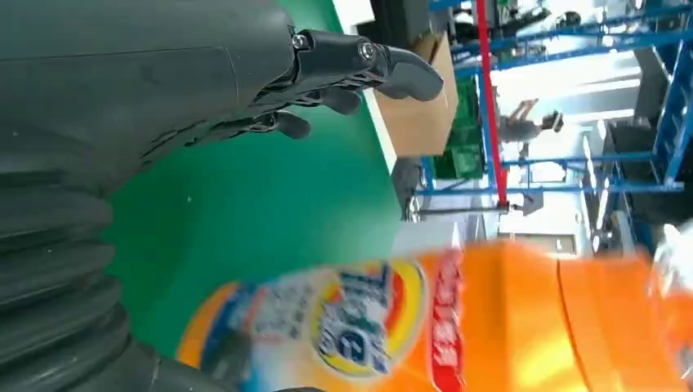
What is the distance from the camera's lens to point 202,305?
12.84 inches

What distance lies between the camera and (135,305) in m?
0.277
